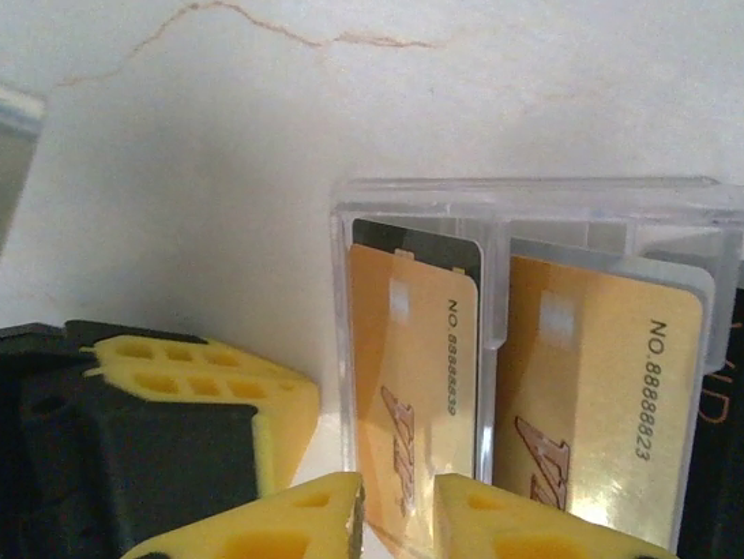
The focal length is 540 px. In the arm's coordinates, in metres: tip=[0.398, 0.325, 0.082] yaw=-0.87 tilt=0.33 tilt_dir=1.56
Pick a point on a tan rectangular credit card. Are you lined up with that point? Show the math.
Tan rectangular credit card: at (413, 308)
Spot straight below the gripper: (429, 427)
Offset right in the image ≈ -0.006 m
Offset up in the image ≈ 0.026 m
Image right, in the arm's axes = (cos(yaw), sin(yaw)) = (cos(-0.87), sin(-0.87)) = (0.645, -0.764)
Image up, in the arm's axes = (-sin(yaw), cos(yaw)) = (0.764, 0.645)
Move = offset right × image right + offset up × image up = -0.006 × (0.645, -0.764) + 0.026 × (0.764, 0.645) = (0.016, 0.021) m
Target = tip + move = (0.398, 0.325) + (0.016, 0.021) = (0.414, 0.346) m
Distance to move = √(0.016² + 0.021²) = 0.026 m
Lined up (within 0.02 m)? 0.026 ≥ 0.02, so no
